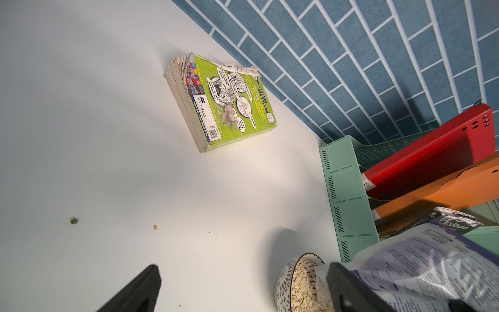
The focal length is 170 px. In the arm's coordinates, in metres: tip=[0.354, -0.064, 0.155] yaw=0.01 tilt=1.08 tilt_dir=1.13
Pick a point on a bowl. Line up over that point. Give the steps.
Bowl: at (310, 259)
Going straight down, the gripper lands at: (164, 261)
Gap right in the picture ~ 0.205 m
Gap up in the picture ~ 0.000 m
Picture right, in the arm's axes = (cos(yaw), sin(yaw)) = (cos(0.01), sin(0.01)) = (1.000, 0.010)
Picture up, in the arm's axes = (-sin(yaw), cos(yaw)) = (-0.010, 1.000)
Move = gap right * picture right + gap up * picture up = 0.205 * (1.000, 0.010) + 0.000 * (-0.010, 1.000) = (0.205, 0.002) m
Target = tip + move = (0.354, -0.064) + (0.205, 0.002) = (0.559, -0.062) m
Distance to move = sqrt(0.205**2 + 0.002**2) = 0.205 m
Lined up to begin with (within 0.02 m)? 0.205 >= 0.02, so no
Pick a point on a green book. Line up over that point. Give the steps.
Green book: at (219, 93)
Going straight down, the gripper lands at: (164, 261)
Gap right in the picture ~ 0.027 m
Gap up in the picture ~ 0.215 m
Picture right, in the arm's axes = (cos(yaw), sin(yaw)) = (cos(0.01), sin(0.01)) = (1.000, 0.010)
Picture up, in the arm's axes = (-sin(yaw), cos(yaw)) = (-0.010, 1.000)
Move = gap right * picture right + gap up * picture up = 0.027 * (1.000, 0.010) + 0.215 * (-0.010, 1.000) = (0.025, 0.215) m
Target = tip + move = (0.354, -0.064) + (0.025, 0.215) = (0.379, 0.151) m
Distance to move = sqrt(0.025**2 + 0.215**2) = 0.216 m
Lined up to begin with (within 0.02 m)? 0.216 >= 0.02, so no
